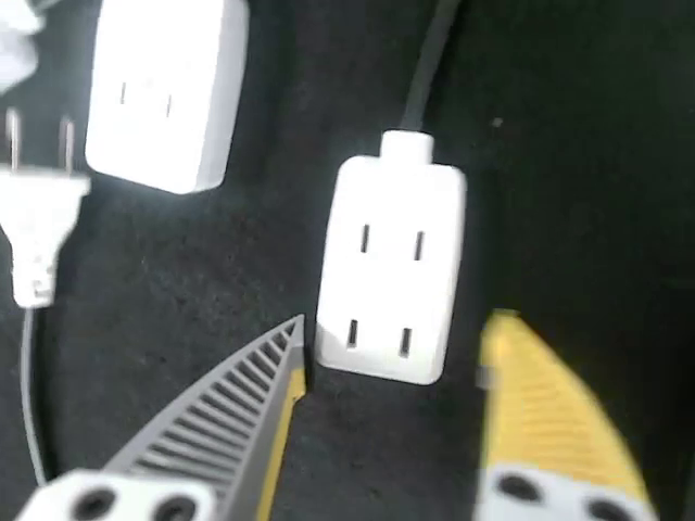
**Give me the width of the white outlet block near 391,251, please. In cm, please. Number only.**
3.1

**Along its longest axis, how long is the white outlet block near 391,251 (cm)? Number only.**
5.8

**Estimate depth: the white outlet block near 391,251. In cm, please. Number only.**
11.3

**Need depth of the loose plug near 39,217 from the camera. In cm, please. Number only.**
13.3

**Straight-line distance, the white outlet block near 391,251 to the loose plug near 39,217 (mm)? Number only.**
95

